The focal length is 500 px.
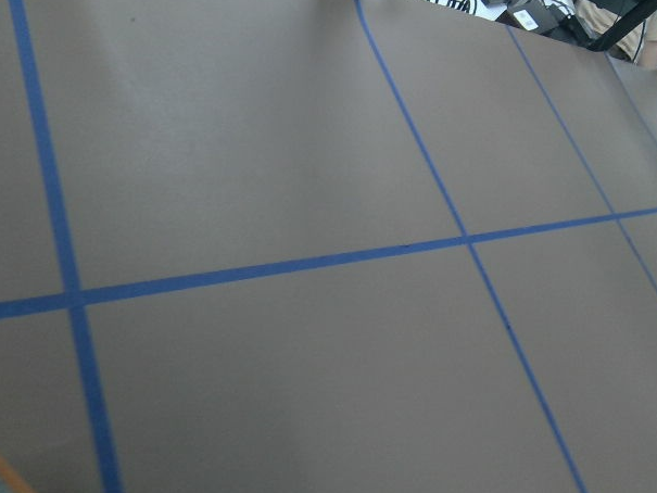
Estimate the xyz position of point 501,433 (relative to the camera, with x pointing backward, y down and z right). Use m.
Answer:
(-0.459, 0.171, 0.157)

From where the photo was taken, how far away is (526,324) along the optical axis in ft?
1.813

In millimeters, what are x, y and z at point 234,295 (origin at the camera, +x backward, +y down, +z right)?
(-374, 37, -70)

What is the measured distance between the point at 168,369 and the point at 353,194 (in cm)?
25.0

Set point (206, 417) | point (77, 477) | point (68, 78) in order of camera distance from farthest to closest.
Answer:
1. point (68, 78)
2. point (206, 417)
3. point (77, 477)

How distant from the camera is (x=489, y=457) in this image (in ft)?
1.435

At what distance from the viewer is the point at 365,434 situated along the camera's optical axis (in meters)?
0.382

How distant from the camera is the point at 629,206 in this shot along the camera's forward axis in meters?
0.856

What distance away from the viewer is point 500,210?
630 mm

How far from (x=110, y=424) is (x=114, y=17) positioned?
33.6 cm

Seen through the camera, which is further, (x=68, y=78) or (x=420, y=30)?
(x=420, y=30)

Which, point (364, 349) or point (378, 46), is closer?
point (364, 349)

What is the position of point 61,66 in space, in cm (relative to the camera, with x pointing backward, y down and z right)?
(-38.1, -13.7, -20.3)

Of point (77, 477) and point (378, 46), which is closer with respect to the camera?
point (77, 477)

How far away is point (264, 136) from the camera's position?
1.526 ft

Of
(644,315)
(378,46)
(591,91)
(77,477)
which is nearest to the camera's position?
(77,477)

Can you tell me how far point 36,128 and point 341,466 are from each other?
320mm

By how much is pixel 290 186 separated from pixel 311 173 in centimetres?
3.2

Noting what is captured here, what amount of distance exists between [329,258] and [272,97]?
0.176m

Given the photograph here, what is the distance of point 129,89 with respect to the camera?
0.407 metres

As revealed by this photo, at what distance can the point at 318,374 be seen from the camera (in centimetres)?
38.4

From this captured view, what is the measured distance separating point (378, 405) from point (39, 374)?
0.788 ft

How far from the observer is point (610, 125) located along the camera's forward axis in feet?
3.243
